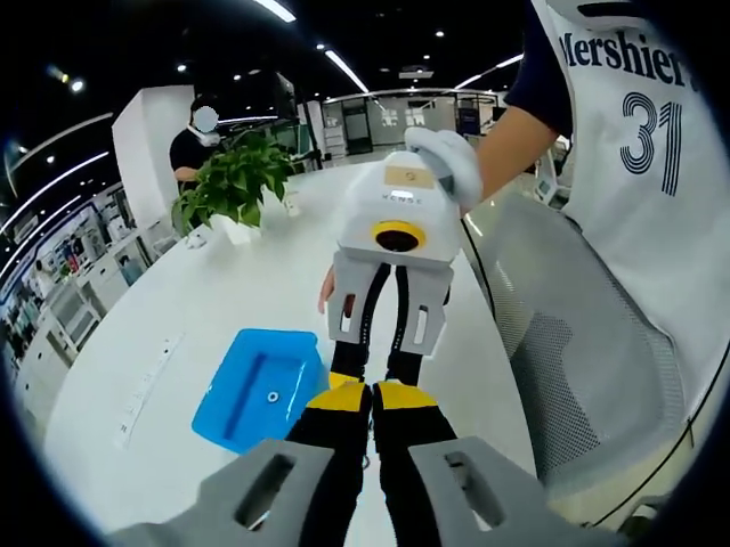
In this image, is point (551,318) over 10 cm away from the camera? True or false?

True

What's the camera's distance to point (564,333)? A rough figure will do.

23 cm, roughly.

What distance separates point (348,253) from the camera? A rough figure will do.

About 16 cm from the camera.

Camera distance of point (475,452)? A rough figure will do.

Roughly 5 cm from the viewpoint.

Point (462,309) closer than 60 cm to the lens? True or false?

True

